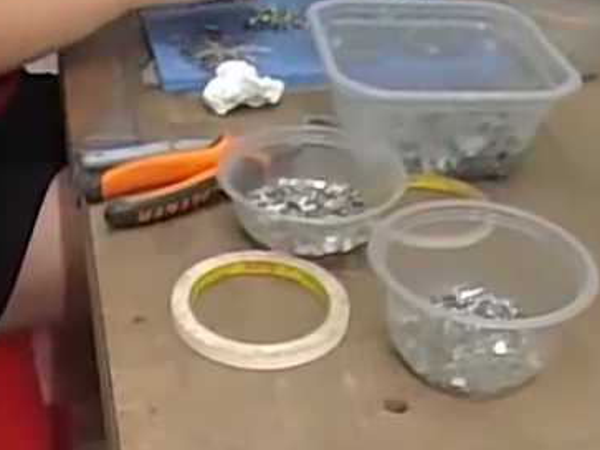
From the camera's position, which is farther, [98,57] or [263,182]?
[98,57]

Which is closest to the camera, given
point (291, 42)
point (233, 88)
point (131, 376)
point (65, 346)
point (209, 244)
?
point (131, 376)

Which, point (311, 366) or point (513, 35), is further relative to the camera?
point (513, 35)

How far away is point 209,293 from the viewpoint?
58.5 cm

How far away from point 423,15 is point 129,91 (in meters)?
0.23

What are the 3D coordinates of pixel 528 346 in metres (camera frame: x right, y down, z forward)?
(0.121, 0.064, 0.555)

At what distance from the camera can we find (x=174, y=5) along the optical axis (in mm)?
854

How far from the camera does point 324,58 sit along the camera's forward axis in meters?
0.80

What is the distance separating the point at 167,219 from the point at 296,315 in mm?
123

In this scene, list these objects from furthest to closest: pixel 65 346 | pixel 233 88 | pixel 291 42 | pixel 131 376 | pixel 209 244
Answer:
pixel 65 346, pixel 291 42, pixel 233 88, pixel 209 244, pixel 131 376

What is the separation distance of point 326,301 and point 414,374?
70 mm

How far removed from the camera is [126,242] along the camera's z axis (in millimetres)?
635

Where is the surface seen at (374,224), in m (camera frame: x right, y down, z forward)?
(0.044, -0.001, 0.618)

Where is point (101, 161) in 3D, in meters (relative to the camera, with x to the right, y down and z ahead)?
(-0.132, -0.043, 0.696)

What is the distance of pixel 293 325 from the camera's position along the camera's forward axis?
22.27 inches

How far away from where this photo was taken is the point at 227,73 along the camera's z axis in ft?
2.58

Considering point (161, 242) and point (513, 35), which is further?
point (513, 35)

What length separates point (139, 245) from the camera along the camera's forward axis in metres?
0.63

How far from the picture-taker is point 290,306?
582mm

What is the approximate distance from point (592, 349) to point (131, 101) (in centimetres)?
39.9

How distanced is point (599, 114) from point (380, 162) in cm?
23.4

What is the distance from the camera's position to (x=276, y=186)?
670 mm

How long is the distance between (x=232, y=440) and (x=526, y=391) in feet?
0.51
